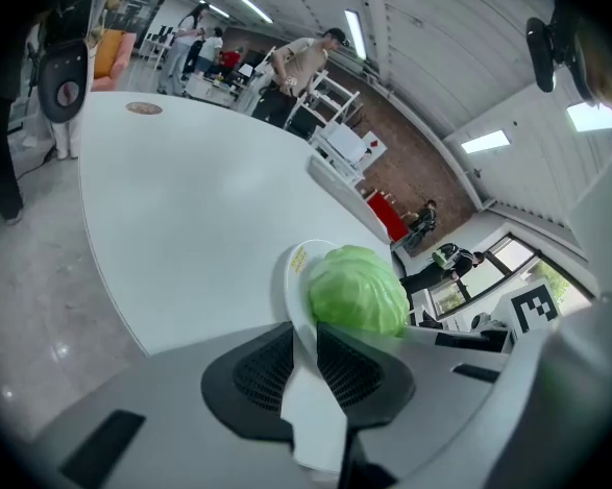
the cabbage seen at column 357, row 287 range from camera (metres) = 0.102
viewer distance to pixel column 249, row 225 (metres) = 0.147
closer to viewer pixel column 325, row 273 vs pixel column 343, row 125 = pixel column 325, row 273
pixel column 238, row 202 minus pixel column 234, row 332 depth (metres) = 0.070
depth to pixel column 352, row 111 (metres) = 3.041
pixel column 398, row 265 depth (metres) = 3.555
